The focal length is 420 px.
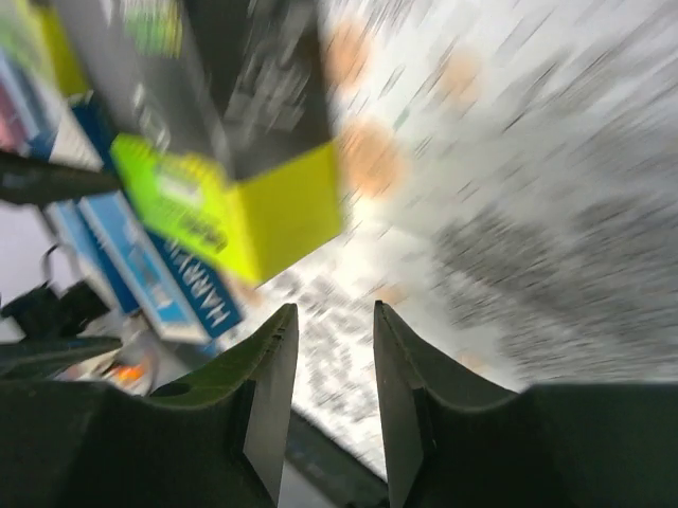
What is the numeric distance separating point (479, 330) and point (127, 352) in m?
0.96

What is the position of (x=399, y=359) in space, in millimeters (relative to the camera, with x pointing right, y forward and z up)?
(13, 92, -22)

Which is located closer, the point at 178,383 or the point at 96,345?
the point at 178,383

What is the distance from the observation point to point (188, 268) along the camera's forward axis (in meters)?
0.31

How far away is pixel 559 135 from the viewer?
112 millimetres

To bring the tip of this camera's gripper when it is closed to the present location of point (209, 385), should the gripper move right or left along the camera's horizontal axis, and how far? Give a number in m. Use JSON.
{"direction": "left", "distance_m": 0.022}

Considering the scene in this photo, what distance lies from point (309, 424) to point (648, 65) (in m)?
0.34

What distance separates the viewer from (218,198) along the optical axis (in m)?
0.15

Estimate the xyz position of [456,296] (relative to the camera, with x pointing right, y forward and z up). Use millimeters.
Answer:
(47, 167, -15)

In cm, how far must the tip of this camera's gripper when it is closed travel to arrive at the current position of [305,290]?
10.0

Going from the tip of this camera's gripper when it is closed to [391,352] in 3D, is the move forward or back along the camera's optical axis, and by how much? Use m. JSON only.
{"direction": "back", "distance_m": 0.050}

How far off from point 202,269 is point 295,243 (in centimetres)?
16.8

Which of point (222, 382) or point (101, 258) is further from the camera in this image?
point (101, 258)

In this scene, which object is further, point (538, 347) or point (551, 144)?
point (538, 347)

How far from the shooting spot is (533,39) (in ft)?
0.35

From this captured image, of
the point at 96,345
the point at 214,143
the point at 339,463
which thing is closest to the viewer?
the point at 214,143

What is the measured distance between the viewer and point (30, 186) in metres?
0.20

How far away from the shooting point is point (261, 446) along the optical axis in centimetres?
8.1

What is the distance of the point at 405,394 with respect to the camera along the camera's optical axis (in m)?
0.08

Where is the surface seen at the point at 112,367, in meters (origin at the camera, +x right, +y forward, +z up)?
(-0.555, 1.012, -0.268)

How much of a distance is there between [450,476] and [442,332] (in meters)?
0.13

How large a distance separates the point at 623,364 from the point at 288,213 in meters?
0.12

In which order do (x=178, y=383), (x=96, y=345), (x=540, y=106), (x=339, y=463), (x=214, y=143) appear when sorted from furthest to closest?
(x=339, y=463) > (x=96, y=345) > (x=214, y=143) > (x=540, y=106) > (x=178, y=383)

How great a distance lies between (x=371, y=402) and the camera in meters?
0.26

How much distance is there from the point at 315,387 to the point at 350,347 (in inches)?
3.16

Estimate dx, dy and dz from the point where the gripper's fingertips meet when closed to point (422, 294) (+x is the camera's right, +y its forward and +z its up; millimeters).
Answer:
(37, 31, 3)

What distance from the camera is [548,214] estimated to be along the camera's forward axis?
0.410 ft
